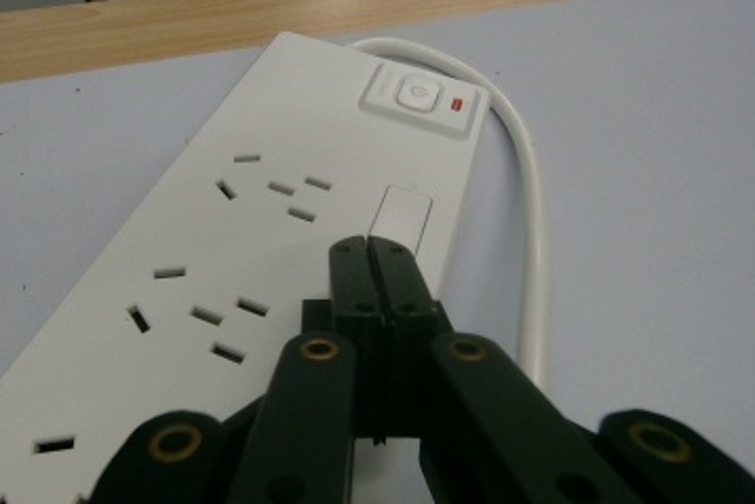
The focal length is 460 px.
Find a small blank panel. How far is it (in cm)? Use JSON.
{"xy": [399, 220], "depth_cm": 12.9}
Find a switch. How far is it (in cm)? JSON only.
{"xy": [420, 98], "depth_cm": 15.7}
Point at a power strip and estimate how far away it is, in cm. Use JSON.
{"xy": [190, 275], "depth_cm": 11.7}
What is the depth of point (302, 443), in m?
0.053
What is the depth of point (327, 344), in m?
0.073
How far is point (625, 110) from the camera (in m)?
0.205
